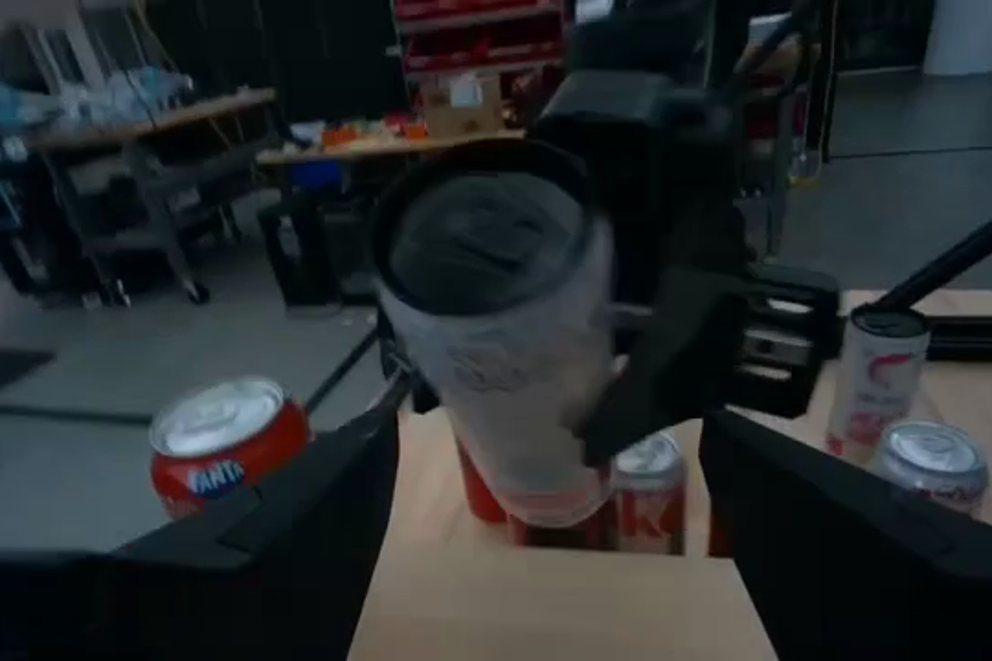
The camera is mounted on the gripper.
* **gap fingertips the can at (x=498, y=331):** 2.1 inches
